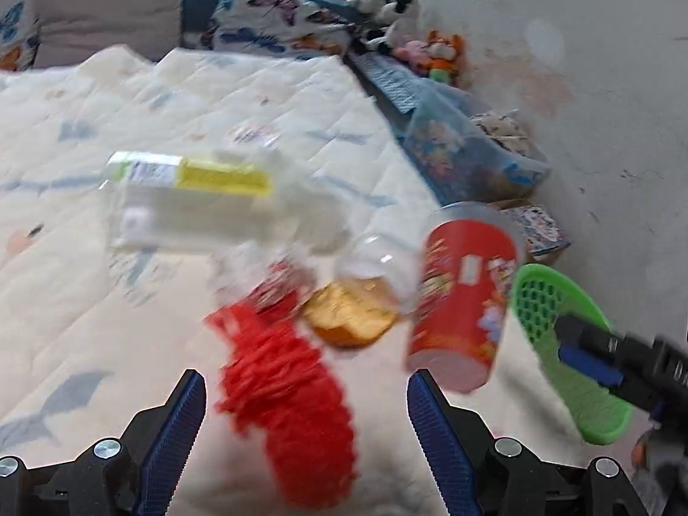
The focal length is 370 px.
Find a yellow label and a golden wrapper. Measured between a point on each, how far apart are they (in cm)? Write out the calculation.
Yellow label: at (224, 177), depth ≈ 22.8 cm
Golden wrapper: at (353, 314), depth ≈ 24.7 cm
Gap across the image ≈ 12.2 cm
Depth gap = 24.7 - 22.8 = 1.9 cm
Total distance = √(gap across the image² + depth gap²) = √(12.2² + 1.9²) = 12.3 cm
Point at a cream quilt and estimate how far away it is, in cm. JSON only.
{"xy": [3, 293], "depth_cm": 18.5}
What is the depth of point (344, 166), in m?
0.384
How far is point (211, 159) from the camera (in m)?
0.326
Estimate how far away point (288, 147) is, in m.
0.376
